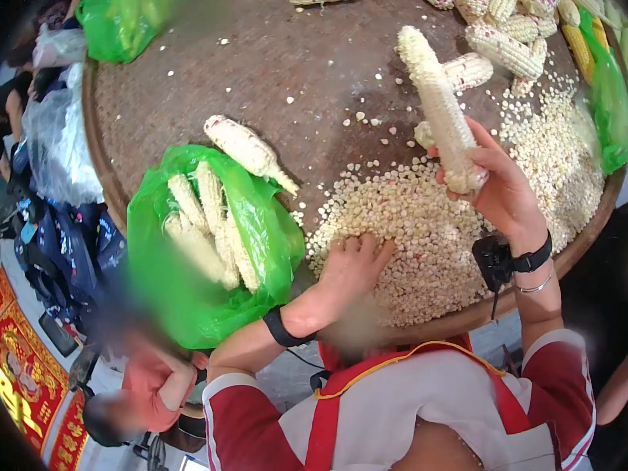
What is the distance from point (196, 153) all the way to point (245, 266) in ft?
0.61

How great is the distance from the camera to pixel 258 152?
31.2 centimetres

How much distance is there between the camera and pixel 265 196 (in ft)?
1.06

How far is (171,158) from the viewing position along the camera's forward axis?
0.31m

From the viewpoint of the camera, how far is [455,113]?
0.16 m

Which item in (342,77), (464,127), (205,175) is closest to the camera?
(464,127)

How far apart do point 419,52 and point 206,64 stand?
0.34 metres

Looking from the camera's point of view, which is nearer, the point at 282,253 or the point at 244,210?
the point at 244,210

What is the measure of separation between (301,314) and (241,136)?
0.26 m

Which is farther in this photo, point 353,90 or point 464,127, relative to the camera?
point 353,90

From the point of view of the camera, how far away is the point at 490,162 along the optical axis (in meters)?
0.15

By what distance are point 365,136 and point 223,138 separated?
20.3cm

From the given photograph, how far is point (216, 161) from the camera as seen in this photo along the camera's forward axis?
0.993ft

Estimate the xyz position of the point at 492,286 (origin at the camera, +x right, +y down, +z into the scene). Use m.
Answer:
(0.222, 0.066, 0.234)

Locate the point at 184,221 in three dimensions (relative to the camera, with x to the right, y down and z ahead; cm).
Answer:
(-22.4, -2.4, 37.3)

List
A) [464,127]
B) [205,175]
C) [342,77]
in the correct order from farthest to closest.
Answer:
[205,175]
[342,77]
[464,127]

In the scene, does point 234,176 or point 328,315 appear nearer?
point 328,315

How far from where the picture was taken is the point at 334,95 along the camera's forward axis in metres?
0.29

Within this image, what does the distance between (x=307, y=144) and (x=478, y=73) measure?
0.27 meters

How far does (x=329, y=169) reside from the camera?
346 millimetres

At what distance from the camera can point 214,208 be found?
1.208 feet

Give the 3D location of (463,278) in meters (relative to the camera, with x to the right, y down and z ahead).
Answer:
(0.269, 0.079, 0.370)

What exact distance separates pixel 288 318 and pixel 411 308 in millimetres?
243
